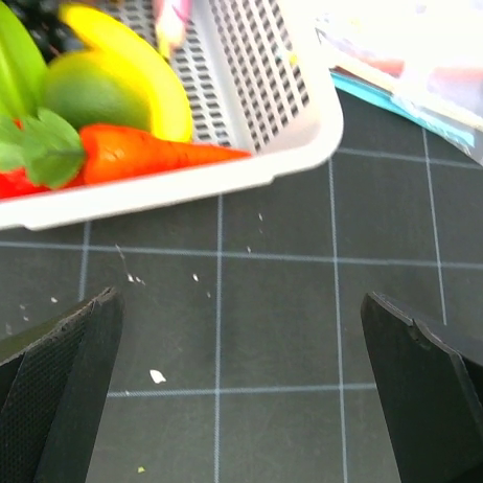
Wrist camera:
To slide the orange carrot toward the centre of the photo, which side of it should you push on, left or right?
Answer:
left
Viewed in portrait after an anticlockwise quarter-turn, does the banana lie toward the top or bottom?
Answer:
bottom
